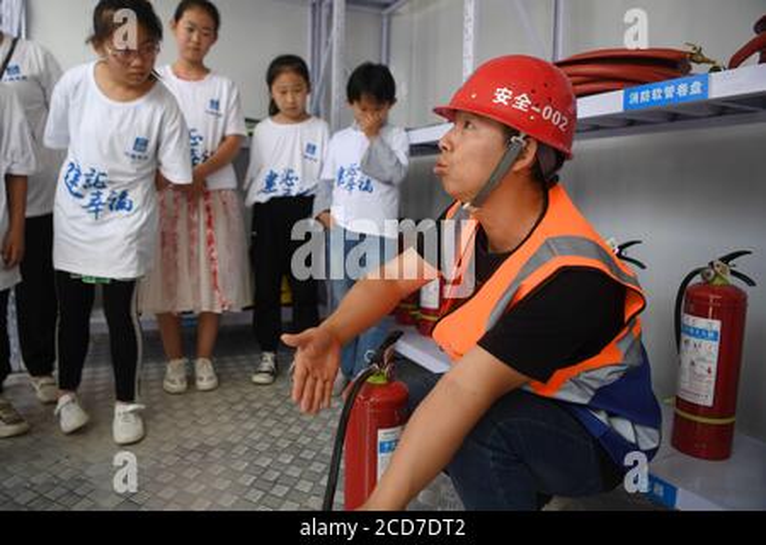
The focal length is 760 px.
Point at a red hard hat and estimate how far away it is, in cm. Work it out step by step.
Location: (521, 99)
Edges: (463, 84), (576, 114)
Span in the image = sqrt((576 - 463)^2 + (114 - 84)^2) = 117 px
True span ≈ 21.6 cm
Depth = focal length * true span / span in the image = 760 * 21.6 / 117 = 140.3 cm
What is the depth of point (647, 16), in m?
2.203
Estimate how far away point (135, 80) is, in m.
2.213
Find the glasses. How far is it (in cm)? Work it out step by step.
Location: (135, 53)
Edges: (109, 55), (159, 50)
Span in the image = sqrt((159 - 109)^2 + (55 - 50)^2) = 50 px
True span ≈ 14.2 cm
Depth = focal length * true span / span in the image = 760 * 14.2 / 50 = 215.8 cm
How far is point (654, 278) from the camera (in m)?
2.212
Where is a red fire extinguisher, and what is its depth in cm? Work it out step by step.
Location: (708, 358)
Edges: (702, 457), (719, 258)
Span in the image = sqrt((719 - 702)^2 + (457 - 258)^2) = 200 px
True span ≈ 43.5 cm
Depth = focal length * true span / span in the image = 760 * 43.5 / 200 = 165.3 cm
